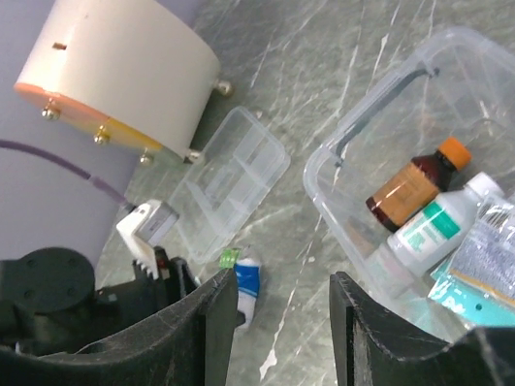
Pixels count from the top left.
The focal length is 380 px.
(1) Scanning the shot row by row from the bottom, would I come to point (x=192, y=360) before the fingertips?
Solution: Yes.
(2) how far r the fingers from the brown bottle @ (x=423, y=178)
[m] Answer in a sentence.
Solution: From the end effector fingertips to the brown bottle @ (x=423, y=178) it is 0.231 metres.
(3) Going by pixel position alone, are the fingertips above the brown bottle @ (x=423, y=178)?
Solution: No.
